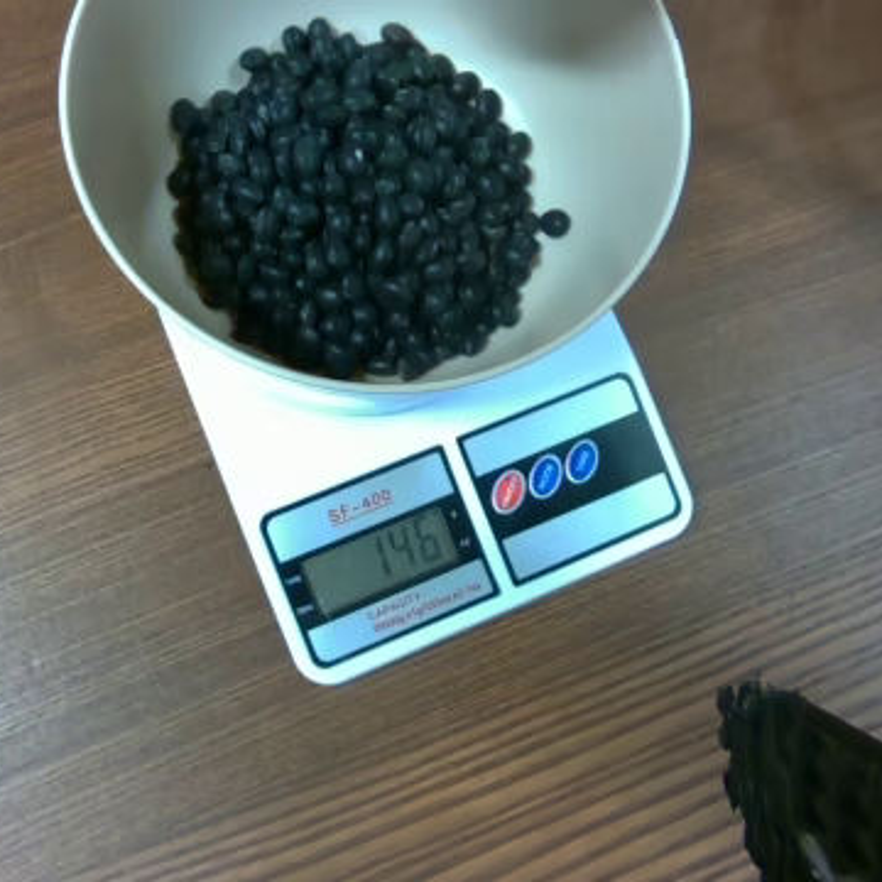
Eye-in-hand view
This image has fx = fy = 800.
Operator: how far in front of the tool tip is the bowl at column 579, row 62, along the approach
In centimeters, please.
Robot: 20.9 centimeters
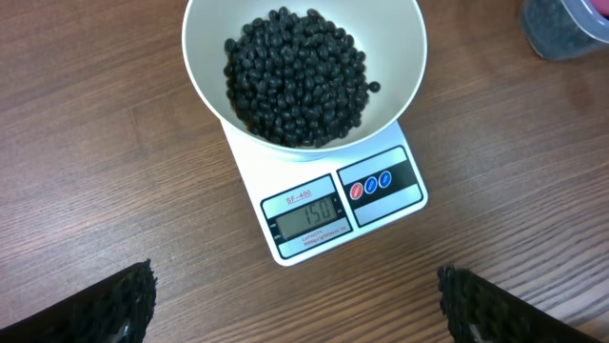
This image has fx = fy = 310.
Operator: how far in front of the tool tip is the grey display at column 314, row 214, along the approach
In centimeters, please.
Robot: 15.7 centimeters
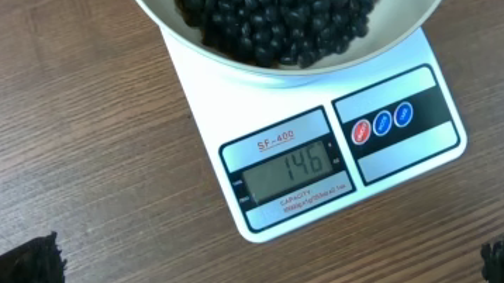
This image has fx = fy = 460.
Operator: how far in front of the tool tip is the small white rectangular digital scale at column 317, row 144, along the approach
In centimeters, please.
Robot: 16.5 centimeters
